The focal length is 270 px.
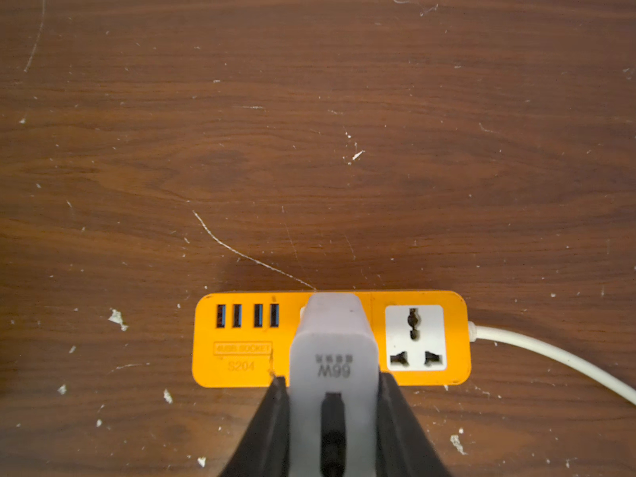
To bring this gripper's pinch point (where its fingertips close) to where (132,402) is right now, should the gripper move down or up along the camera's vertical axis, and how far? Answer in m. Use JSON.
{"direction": "down", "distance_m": 0.052}

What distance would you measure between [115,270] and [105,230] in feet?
0.099

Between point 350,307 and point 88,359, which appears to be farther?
point 88,359

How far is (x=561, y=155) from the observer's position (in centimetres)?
19.5

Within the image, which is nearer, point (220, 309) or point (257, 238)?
point (220, 309)

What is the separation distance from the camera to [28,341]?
19.2cm

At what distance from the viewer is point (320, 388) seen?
82 millimetres

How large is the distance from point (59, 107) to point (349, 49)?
0.239 m

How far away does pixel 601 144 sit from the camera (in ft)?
0.638

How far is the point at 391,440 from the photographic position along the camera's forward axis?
0.224 feet

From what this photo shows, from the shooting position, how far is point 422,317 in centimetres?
15.3

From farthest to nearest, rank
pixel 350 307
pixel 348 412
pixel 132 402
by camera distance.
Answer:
1. pixel 132 402
2. pixel 350 307
3. pixel 348 412

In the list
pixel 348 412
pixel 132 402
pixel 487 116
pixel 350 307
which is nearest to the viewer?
pixel 348 412

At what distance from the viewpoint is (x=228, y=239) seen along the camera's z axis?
19.7 cm

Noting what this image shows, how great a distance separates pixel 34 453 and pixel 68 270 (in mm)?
112

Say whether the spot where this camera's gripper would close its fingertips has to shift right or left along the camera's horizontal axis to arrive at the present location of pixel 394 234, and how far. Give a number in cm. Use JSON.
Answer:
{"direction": "right", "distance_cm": 4.9}

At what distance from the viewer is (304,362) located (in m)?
0.082

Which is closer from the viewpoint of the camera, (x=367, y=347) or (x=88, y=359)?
(x=367, y=347)

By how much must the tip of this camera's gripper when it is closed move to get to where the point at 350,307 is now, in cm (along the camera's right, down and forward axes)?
(0.6, -2.7, 1.0)

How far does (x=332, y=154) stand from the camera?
20.4 cm

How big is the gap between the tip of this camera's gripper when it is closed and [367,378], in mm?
19

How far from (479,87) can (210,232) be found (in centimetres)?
23.1

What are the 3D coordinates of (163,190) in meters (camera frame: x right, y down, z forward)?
(-0.117, -0.034, 0.206)

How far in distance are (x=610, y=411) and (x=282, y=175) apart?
0.865ft

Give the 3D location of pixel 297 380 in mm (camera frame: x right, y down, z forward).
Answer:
(-6, 41, 82)

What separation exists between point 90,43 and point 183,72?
0.282 ft

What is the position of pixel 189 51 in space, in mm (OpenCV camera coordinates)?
(-106, -144, 224)
